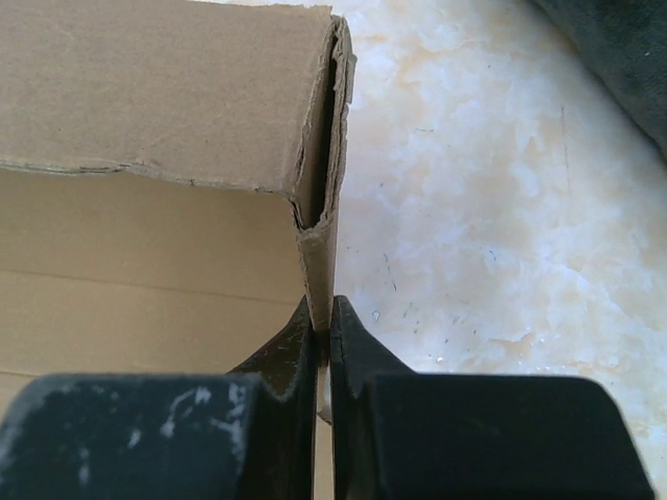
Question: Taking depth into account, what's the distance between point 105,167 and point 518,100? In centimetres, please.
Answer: 27.8 cm

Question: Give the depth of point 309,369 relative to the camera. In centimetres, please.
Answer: 8.2 cm, roughly.

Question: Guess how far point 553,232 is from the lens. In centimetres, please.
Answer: Close to 25.9 cm.

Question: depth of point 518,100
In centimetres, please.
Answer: I'd say 27.8 cm.

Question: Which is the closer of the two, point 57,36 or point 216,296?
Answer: I'd say point 57,36.

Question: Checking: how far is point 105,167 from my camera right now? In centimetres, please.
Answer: Roughly 7.7 cm from the viewpoint.

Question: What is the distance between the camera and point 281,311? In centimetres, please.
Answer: It's about 23.2 cm away.

